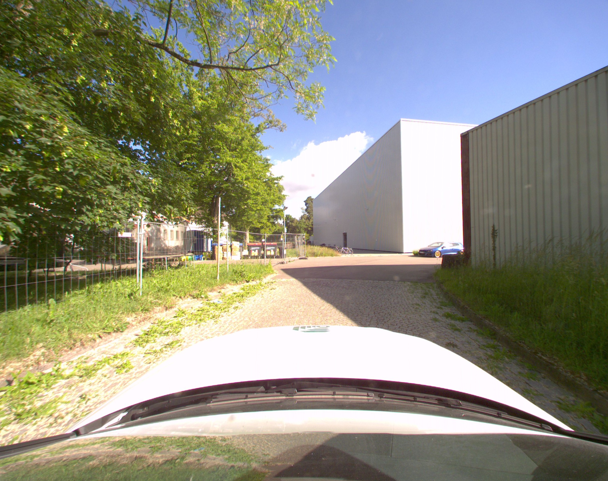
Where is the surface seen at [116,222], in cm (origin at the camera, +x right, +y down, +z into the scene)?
(-332, -28, 394)

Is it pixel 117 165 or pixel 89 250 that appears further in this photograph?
pixel 89 250

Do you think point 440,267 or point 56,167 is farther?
point 440,267

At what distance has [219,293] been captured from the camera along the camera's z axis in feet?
21.9

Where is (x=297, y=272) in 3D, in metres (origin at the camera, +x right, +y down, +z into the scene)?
(-0.53, 1.60, 11.20)

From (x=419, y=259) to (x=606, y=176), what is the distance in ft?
42.6

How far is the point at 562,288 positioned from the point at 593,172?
14.5 ft

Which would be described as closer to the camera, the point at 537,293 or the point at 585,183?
the point at 537,293

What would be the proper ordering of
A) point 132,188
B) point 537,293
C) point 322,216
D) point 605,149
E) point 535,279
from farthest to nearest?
point 322,216 → point 605,149 → point 132,188 → point 535,279 → point 537,293

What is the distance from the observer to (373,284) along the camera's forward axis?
7.63m

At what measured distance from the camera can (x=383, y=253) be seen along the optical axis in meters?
24.5

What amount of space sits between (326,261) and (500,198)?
404 inches

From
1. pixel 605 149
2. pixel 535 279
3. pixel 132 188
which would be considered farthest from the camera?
pixel 605 149

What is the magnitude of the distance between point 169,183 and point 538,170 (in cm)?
1060

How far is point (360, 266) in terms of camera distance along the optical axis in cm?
1271

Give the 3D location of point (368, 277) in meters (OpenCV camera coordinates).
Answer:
(2.33, 1.48, 8.81)

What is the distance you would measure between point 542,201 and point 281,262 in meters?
12.5

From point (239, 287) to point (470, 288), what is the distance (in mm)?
6587

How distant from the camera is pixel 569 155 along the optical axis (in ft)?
19.7

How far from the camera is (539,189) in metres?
6.66

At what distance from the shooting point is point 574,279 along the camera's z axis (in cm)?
330

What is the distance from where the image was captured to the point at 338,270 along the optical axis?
1108cm

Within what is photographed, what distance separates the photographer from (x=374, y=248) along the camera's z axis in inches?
1230
